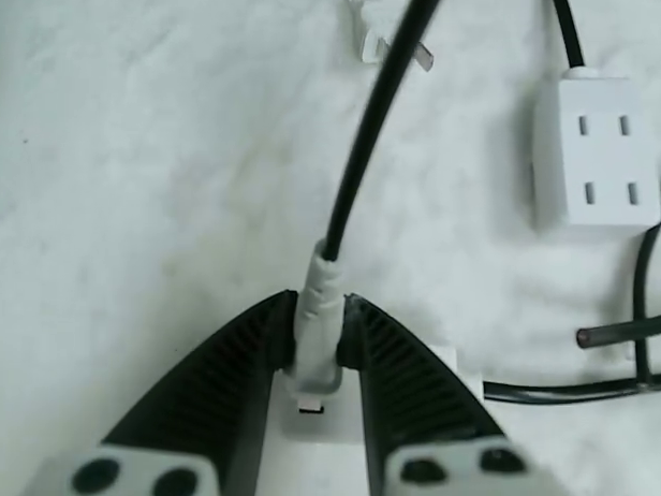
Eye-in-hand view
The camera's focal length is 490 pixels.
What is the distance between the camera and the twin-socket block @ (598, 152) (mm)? 147mm
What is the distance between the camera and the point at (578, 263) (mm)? 157mm
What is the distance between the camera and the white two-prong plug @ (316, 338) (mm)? 125mm
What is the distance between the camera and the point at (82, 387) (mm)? 162mm
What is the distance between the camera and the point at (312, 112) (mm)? 186mm
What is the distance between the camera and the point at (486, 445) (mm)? 81mm
